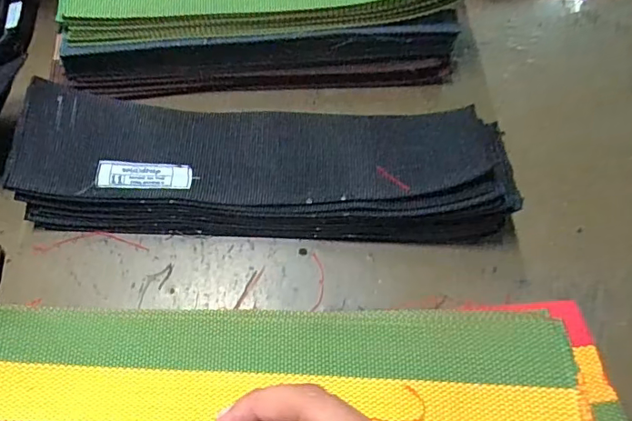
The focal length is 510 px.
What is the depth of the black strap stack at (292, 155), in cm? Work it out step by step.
Edges: (5, 164), (522, 198)
Physical span ~ 33.6 cm
Span in the image = sqrt((522 - 5)**2 + (198 - 164)**2) = 518 px
Depth = focal length * physical span / span in the image = 510 * 33.6 / 518 = 33.1 cm
